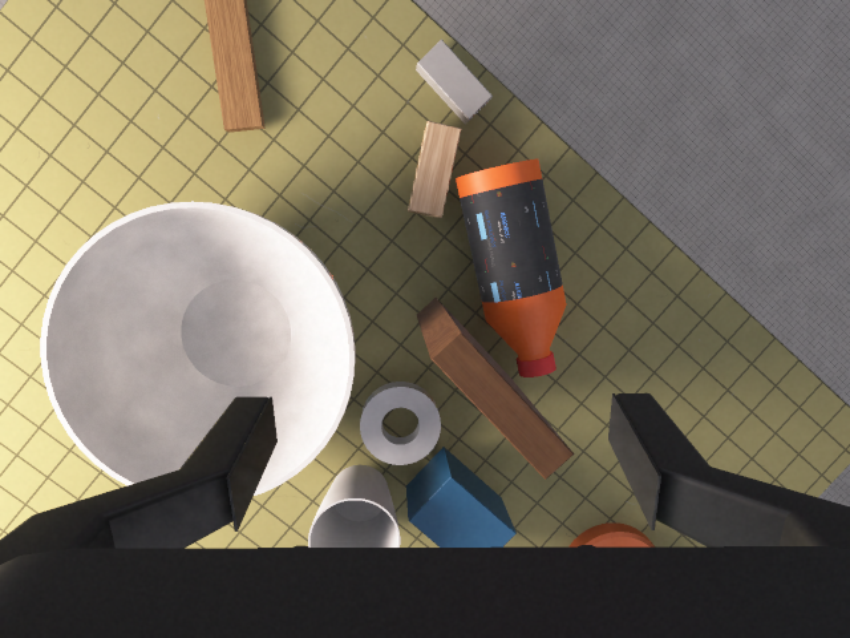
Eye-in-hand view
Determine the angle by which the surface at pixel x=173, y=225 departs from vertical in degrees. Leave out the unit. 20
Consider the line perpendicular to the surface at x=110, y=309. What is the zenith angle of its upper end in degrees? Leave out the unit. 58
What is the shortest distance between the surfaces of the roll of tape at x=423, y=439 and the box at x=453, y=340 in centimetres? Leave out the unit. 4
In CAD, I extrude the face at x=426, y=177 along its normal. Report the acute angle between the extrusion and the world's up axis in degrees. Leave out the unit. 0
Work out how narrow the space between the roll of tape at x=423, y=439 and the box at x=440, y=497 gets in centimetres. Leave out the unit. 1
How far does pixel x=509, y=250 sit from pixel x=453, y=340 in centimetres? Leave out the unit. 14
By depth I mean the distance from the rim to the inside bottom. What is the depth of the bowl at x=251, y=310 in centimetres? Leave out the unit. 10
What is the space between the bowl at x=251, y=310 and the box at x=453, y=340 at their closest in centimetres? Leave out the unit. 5
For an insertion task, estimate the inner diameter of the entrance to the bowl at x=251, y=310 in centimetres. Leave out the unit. 20
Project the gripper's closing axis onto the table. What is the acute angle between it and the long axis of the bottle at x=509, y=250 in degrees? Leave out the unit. 78
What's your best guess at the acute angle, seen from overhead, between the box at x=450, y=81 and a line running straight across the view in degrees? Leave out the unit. 46
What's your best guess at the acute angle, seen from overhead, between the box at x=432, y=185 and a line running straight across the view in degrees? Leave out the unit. 78
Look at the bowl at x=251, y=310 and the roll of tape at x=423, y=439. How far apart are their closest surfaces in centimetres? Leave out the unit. 4
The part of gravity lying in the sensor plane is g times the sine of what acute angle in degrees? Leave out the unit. 9
